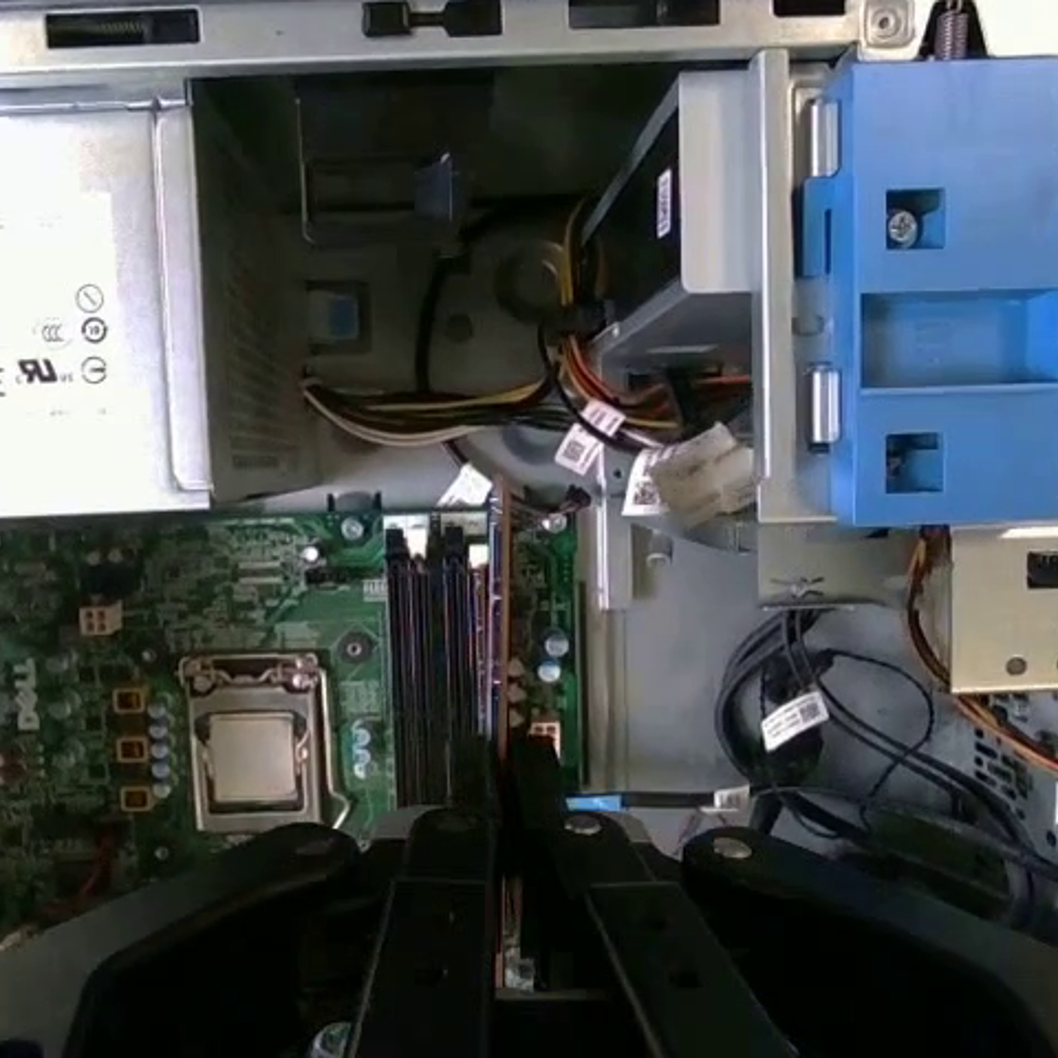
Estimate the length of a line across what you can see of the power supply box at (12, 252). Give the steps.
Actual size: about 7.9 cm
Edges: (7, 94), (21, 515)
Size in the image = sqrt((21 - 7)^2 + (515 - 94)^2) = 421 px
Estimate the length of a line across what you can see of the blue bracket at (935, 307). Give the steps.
Actual size: about 8.1 cm
Edges: (935, 62), (935, 523)
Size in the image = 523 - 62 = 461 px
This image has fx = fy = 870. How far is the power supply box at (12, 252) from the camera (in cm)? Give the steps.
Distance = focal length * actual size / size in the image = 870 * 7.9 / 421 = 16.3 cm
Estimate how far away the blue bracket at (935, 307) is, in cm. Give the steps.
Distance = focal length * actual size / size in the image = 870 * 8.1 / 461 = 15.3 cm
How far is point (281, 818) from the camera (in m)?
0.318
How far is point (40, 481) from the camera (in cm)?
16.9
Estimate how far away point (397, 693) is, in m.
0.312
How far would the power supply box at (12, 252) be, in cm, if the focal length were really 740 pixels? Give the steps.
Distance = focal length * actual size / size in the image = 740 * 7.9 / 421 = 13.9 cm
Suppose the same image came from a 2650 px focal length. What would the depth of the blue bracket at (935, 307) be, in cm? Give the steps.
Distance = focal length * actual size / size in the image = 2650 * 8.1 / 461 = 46.6 cm
